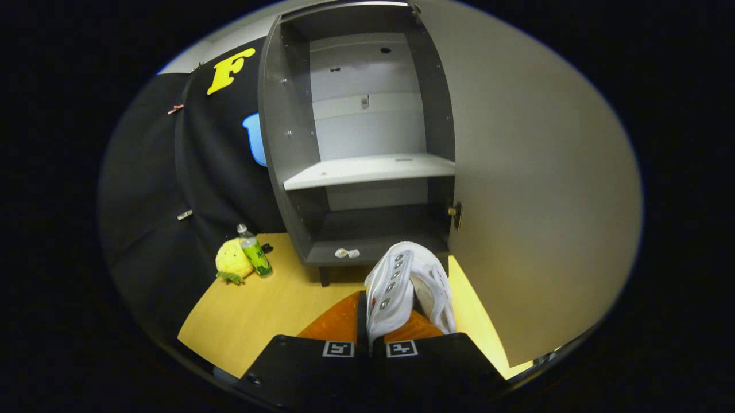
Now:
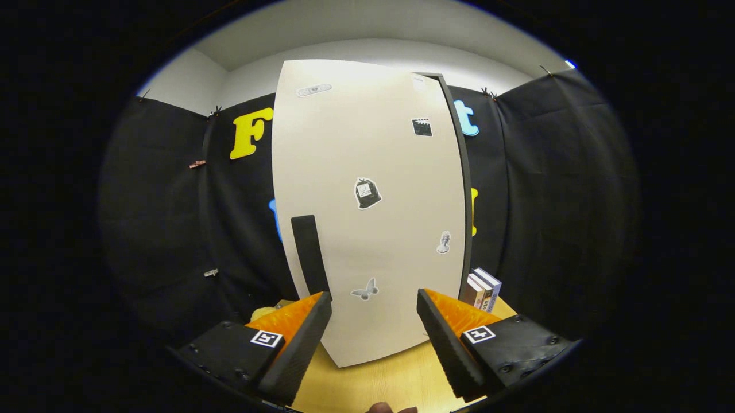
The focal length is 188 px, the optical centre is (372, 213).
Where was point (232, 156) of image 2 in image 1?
[209, 91]
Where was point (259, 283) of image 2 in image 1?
[232, 215]
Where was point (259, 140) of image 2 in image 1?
[238, 72]
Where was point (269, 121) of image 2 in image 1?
[250, 57]
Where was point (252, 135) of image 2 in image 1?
[231, 70]
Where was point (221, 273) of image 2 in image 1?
[195, 213]
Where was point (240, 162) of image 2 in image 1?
[218, 95]
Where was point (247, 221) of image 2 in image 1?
[220, 149]
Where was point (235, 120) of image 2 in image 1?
[216, 65]
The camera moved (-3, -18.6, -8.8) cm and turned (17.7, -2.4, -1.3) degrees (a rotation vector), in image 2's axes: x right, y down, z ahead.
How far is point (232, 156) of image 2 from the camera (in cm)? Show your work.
Same point in image 1: (209, 91)
Lens distortion: too large to triangulate
Depth by eye ≈ 72.7 cm
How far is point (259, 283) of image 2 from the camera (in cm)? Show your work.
Same point in image 1: (232, 215)
Lens distortion: too large to triangulate
Depth by eye ≈ 78.1 cm
